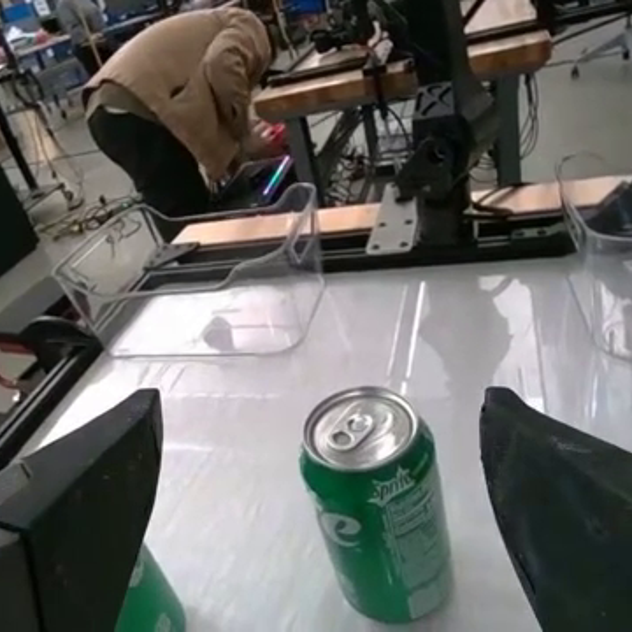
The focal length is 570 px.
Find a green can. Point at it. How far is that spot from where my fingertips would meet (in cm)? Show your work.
Where the fingertips would meet: pixel (325, 420), depth ≈ 11.0 cm
Green can: pixel (374, 502), depth ≈ 25.0 cm
Ahead = object depth − fingertip depth = 25.0 − 11.0 = 14.0 cm
Right of the fingertips ≈ 3.5 cm
Down from the fingertips ≈ 6.1 cm
Distance = √(ahead² + right² + down²) = √(14.0² + 3.5² + 6.1²) = 15.7 cm
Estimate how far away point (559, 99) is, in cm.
349.1
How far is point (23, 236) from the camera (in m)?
3.942
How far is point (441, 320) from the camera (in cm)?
53.7
